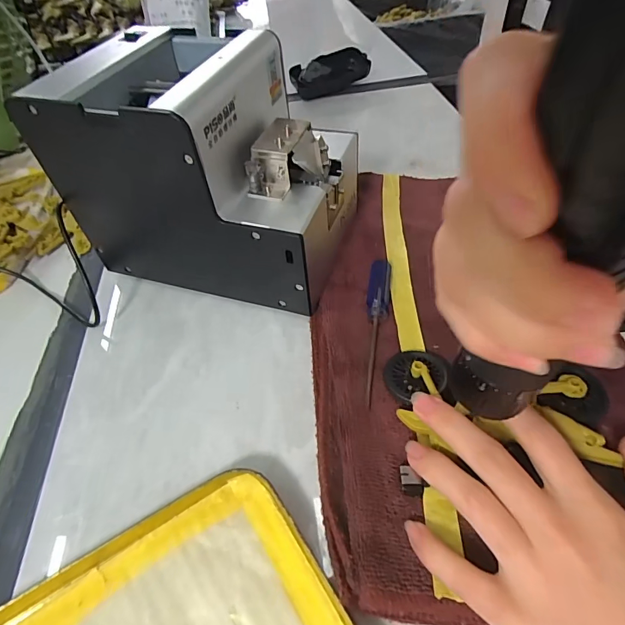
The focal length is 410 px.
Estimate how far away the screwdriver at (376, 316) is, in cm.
27.4
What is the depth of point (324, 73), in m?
0.540
